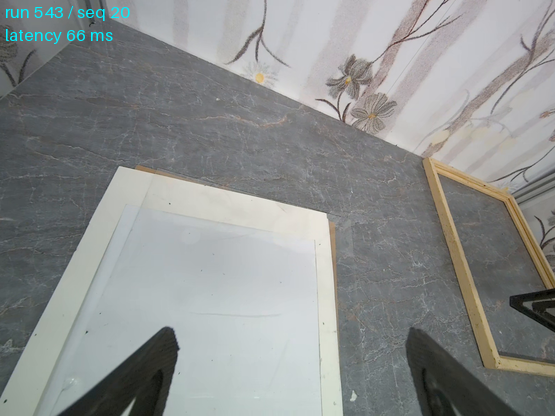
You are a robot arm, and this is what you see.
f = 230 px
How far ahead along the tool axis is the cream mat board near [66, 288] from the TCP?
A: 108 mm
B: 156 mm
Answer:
A
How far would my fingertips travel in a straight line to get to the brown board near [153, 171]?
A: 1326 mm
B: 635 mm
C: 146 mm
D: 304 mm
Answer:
D
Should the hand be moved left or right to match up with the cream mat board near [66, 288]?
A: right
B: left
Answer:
B
